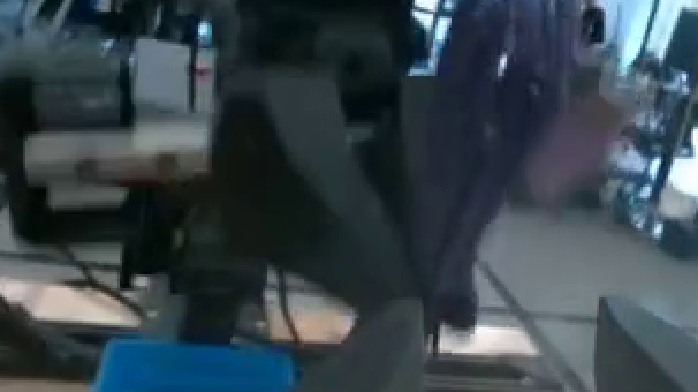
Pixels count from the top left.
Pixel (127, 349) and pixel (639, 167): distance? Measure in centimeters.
444.3 centimeters
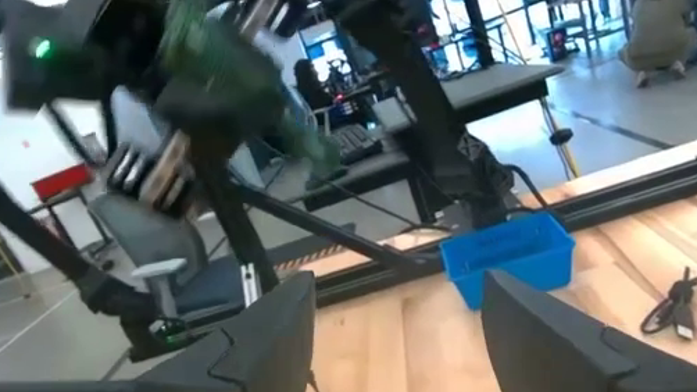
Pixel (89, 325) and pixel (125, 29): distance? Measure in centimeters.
376.3 centimeters
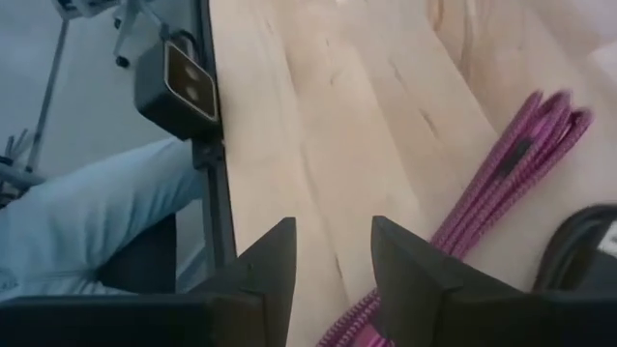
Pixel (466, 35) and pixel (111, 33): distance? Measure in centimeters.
246.8 centimeters
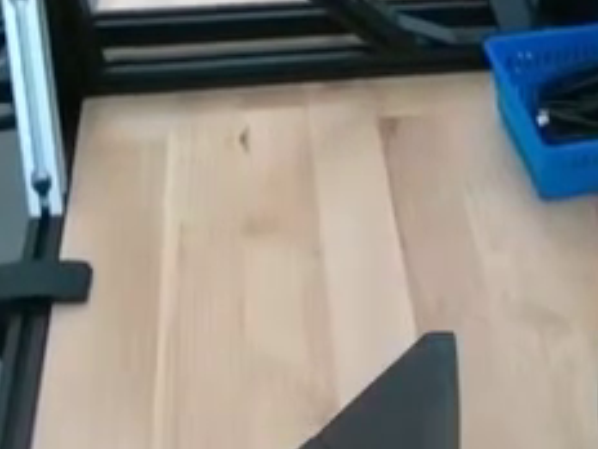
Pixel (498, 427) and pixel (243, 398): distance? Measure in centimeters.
13.2 centimeters
